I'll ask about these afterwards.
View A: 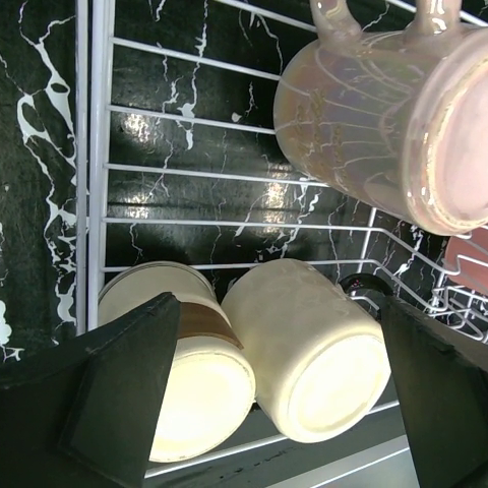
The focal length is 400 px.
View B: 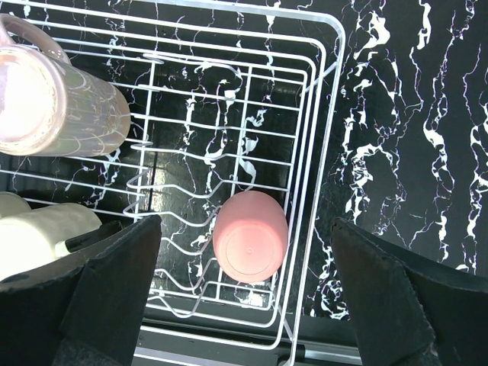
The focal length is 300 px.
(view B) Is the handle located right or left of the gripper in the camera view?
left
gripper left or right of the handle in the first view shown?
left
